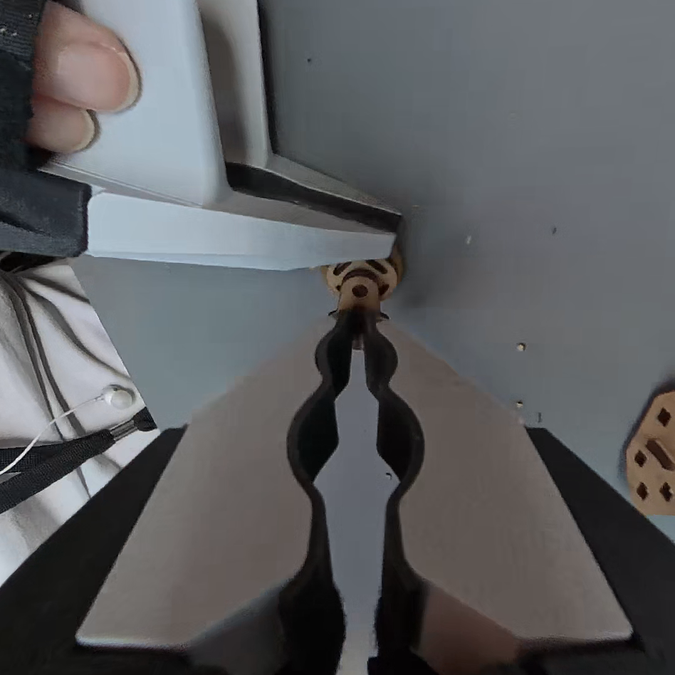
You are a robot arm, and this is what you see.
Input: Next, the distance between the surface at (119, 486) and the surface at (506, 537). Report lengths in centimetres. Round it.
Output: about 6 cm
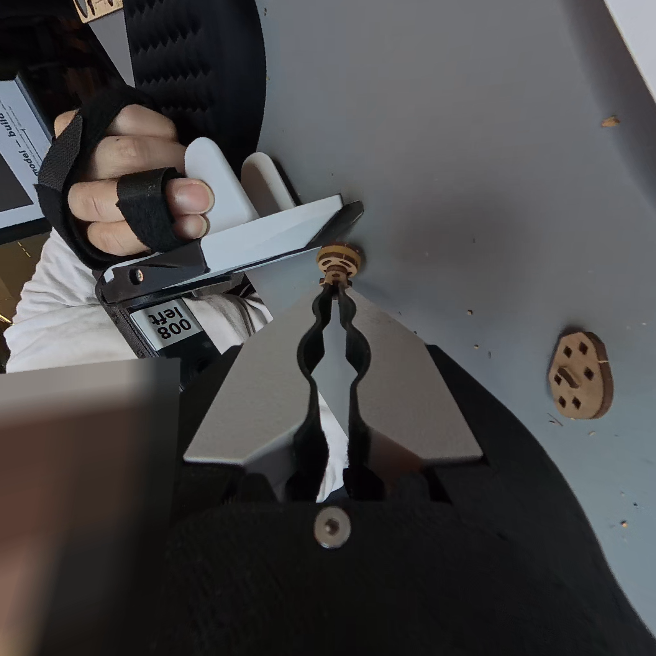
Input: Next, the distance between the surface at (318, 91) and the surface at (106, 95). Report lengths in centimetres. Round it.
Output: about 11 cm
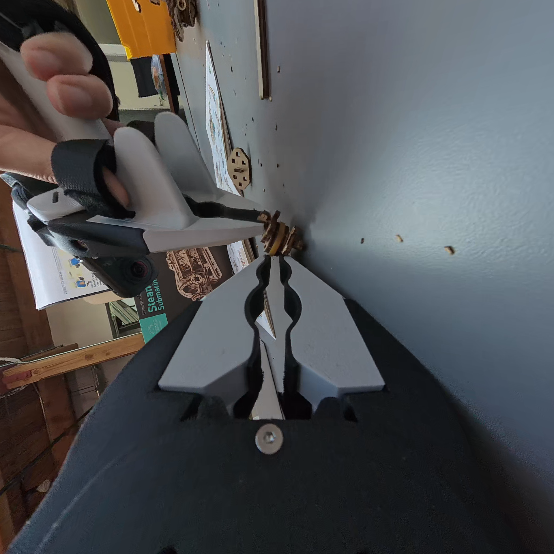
Input: Next, the distance between the surface at (19, 542) and the surface at (375, 153). Report lengths in centimetres. Round it.
Output: about 12 cm
